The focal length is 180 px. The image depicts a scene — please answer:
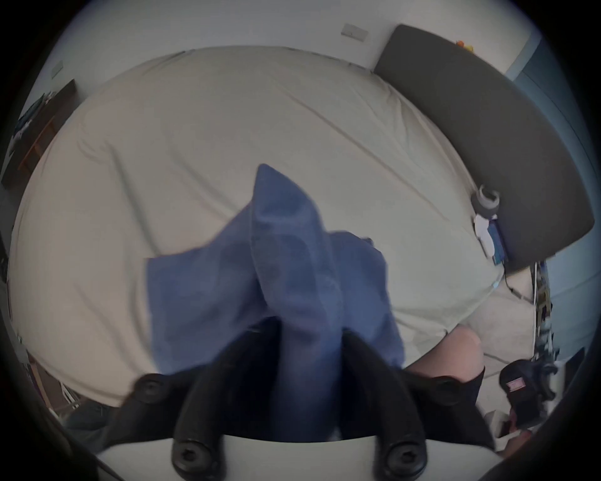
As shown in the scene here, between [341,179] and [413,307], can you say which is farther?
[341,179]

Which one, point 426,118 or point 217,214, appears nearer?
point 217,214

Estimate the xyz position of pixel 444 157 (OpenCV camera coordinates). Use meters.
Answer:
(0.487, -0.285, 0.431)

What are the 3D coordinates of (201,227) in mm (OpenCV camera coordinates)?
(-109, -15, 176)

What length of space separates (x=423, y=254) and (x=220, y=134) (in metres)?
0.376

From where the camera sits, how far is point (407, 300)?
20.6 cm

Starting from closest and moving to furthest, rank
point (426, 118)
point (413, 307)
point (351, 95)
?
point (413, 307)
point (351, 95)
point (426, 118)

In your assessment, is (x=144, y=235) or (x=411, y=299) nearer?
(x=144, y=235)

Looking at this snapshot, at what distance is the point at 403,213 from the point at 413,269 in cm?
9.4

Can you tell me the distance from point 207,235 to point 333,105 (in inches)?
16.11

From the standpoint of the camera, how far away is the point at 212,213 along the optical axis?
18.6 centimetres

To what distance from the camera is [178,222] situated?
0.172m

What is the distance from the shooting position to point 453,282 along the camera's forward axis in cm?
24.2

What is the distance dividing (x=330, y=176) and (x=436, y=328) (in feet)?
0.955

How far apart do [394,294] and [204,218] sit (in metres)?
0.249

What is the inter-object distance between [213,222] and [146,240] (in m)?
0.086

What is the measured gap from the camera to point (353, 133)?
311mm

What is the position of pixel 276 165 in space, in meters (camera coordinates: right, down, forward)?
(-0.034, -0.106, 0.232)

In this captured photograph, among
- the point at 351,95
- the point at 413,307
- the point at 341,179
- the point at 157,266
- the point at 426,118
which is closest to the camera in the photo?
the point at 157,266

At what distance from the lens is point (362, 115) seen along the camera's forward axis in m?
0.362

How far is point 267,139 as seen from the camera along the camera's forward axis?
0.248m

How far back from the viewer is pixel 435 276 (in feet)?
0.768

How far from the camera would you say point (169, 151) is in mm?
201
